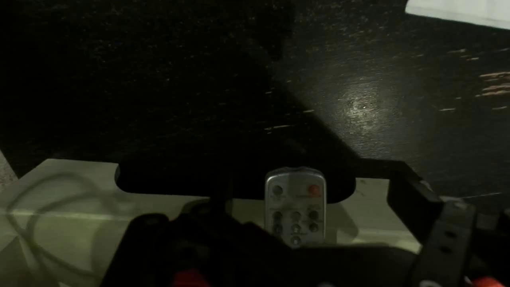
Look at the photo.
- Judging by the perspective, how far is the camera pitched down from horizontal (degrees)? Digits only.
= 64
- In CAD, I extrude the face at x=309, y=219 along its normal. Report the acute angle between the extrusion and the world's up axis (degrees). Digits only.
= 10
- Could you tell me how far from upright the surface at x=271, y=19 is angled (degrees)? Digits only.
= 90
